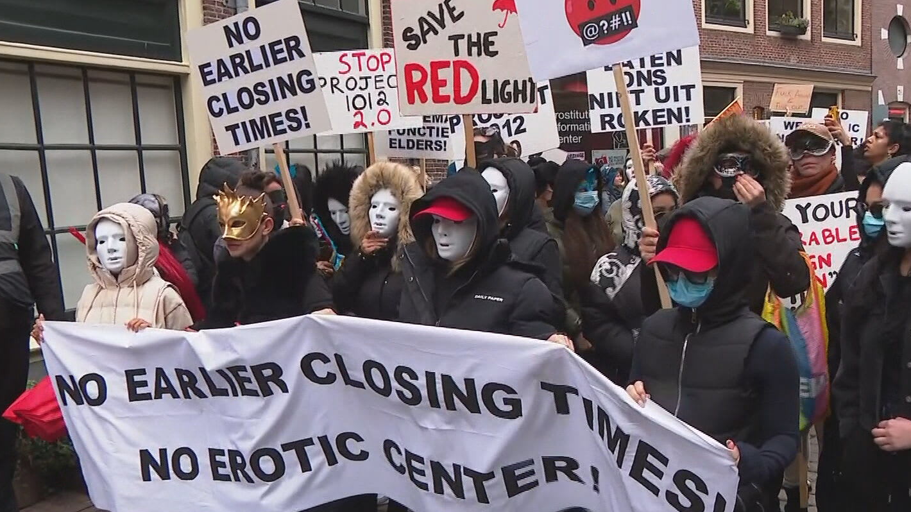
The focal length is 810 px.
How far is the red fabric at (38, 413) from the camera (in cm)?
377.7
